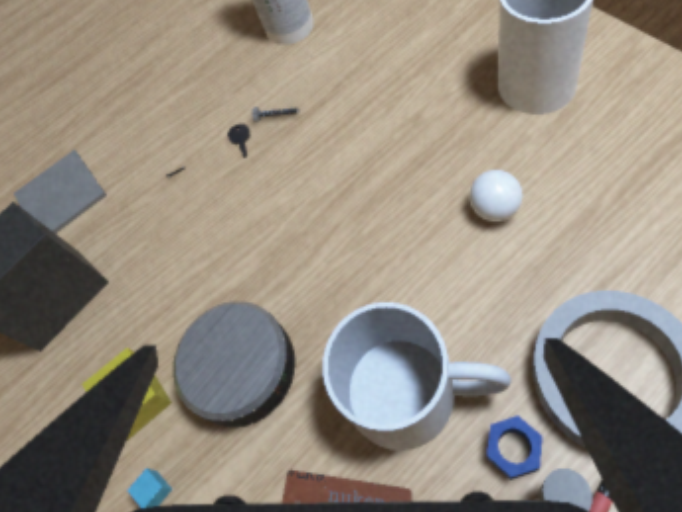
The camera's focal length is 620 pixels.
What is the lateral distance, with direction, from the gripper tips to the nut seen at (x=528, y=435)?
Answer: right 117 mm
What is the lateral distance, with direction, from the gripper tips to the roll of tape seen at (x=643, y=321)?
Answer: right 199 mm
What is the lateral distance, with direction, from the gripper tips to the cylinder seen at (x=566, y=489)?
Answer: right 122 mm
What is the lateral distance, with direction, from the gripper tips to the mug seen at (x=400, y=376)?
Answer: right 41 mm
